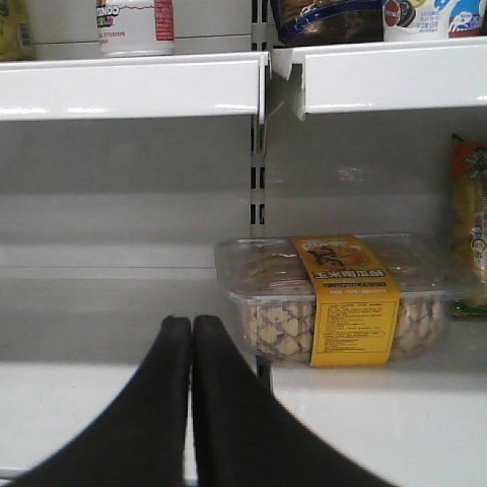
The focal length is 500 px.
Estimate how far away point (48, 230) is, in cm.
70.7
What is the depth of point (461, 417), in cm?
42.2
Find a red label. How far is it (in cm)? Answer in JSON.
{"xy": [164, 25], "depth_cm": 33.9}
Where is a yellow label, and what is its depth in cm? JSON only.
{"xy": [358, 294], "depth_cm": 44.7}
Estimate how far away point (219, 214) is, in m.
0.67
